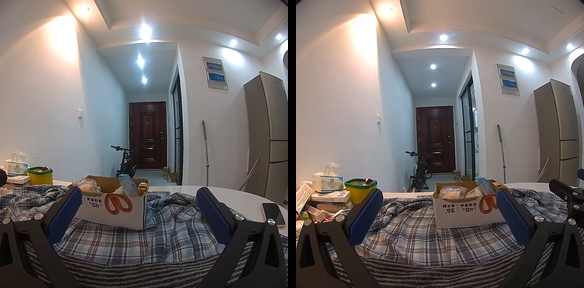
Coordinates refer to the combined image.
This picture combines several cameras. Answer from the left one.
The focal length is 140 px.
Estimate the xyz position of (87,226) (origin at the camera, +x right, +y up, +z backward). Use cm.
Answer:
(-13.8, -20.2, -26.9)

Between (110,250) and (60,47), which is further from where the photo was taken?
(60,47)

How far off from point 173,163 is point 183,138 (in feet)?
5.464

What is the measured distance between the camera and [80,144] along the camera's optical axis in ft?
4.841

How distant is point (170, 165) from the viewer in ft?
12.049

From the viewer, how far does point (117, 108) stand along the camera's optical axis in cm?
301.4

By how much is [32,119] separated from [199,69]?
194.7 centimetres

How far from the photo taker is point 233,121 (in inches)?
59.73

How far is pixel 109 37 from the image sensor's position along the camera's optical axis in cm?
150.5

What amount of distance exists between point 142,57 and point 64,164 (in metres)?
2.152

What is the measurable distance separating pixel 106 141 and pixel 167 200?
6.841ft

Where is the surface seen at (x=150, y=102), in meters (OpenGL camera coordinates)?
(0.213, 1.359, -4.321)

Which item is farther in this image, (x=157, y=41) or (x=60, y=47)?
(x=157, y=41)

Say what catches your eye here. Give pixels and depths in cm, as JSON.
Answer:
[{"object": "white table", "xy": [238, 199], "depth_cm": 38.8}]

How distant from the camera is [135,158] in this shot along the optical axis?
4395mm

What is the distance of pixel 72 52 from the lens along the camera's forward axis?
1.096 metres

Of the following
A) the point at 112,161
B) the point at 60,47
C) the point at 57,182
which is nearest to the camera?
the point at 57,182

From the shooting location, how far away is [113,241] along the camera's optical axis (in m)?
0.234
